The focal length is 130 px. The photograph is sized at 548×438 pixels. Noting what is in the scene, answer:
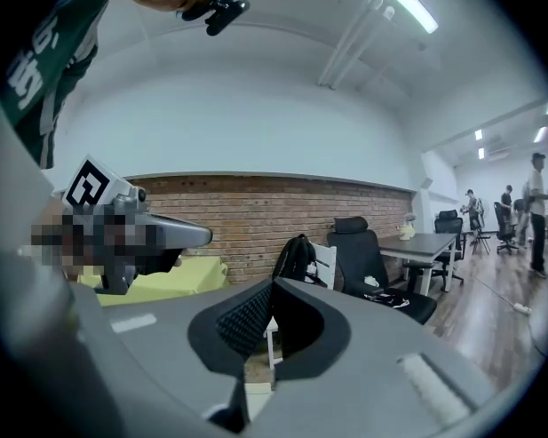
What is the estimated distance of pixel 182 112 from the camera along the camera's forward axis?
0.885m

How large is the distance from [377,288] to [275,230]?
2.761 feet

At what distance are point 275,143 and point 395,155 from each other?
1872 mm

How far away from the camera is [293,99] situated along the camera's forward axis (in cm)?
112.3

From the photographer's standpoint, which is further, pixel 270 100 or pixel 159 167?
pixel 270 100

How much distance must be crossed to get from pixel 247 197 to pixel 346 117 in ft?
5.063

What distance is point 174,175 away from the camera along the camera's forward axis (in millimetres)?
918

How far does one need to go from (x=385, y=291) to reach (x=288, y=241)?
2.980 feet

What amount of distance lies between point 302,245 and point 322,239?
1.464ft

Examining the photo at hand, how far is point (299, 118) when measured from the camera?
3.690 feet

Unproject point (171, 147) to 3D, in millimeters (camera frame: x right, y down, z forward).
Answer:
(-851, -588, 872)

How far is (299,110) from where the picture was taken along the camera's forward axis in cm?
113.0

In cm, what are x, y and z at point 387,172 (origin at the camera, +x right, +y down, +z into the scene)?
(148.1, -59.2, 137.0)

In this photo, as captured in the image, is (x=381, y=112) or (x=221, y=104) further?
(x=381, y=112)

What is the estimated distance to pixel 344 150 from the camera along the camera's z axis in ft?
3.997

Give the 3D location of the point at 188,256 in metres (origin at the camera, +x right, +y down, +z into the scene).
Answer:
(-0.704, 0.312, 0.988)

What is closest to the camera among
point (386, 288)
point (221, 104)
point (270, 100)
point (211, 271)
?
point (211, 271)

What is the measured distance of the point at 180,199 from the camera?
100.0 cm

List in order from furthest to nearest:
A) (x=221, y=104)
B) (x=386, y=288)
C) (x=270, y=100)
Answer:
(x=270, y=100), (x=221, y=104), (x=386, y=288)

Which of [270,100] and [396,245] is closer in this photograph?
[396,245]

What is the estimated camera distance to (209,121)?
0.941m

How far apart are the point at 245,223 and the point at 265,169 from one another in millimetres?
473

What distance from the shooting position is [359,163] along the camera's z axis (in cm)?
125.6
